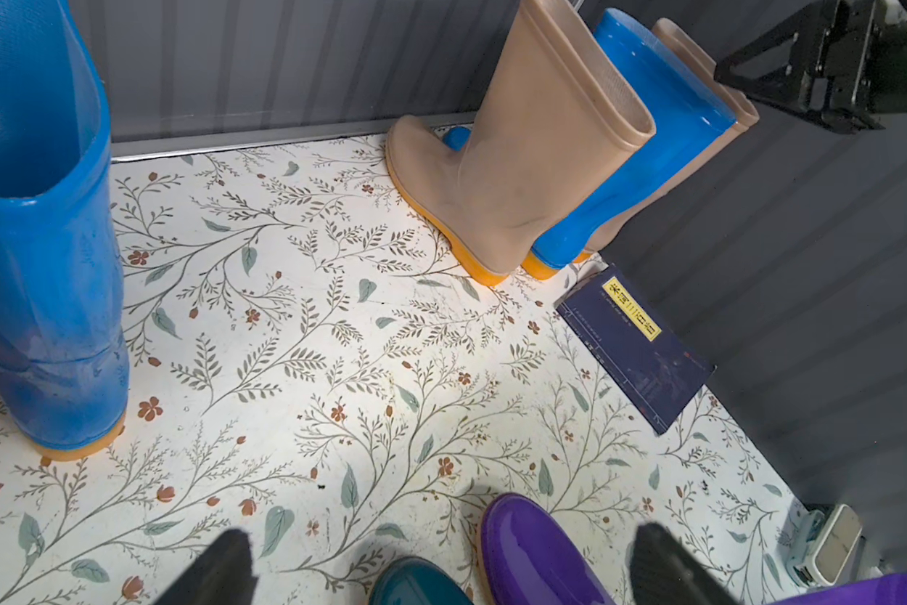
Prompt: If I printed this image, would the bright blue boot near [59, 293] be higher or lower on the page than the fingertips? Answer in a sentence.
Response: The bright blue boot near [59, 293] is higher in the image.

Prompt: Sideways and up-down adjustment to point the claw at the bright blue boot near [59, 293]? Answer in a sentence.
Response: 5.4in left and 0.1in up should do it.

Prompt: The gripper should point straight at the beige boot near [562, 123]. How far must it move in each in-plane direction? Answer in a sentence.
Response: Shift it 4.4in right and 0.1in up.

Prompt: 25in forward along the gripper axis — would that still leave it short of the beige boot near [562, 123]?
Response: no

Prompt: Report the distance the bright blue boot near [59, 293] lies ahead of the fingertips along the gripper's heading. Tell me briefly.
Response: Around 3.6in forward.

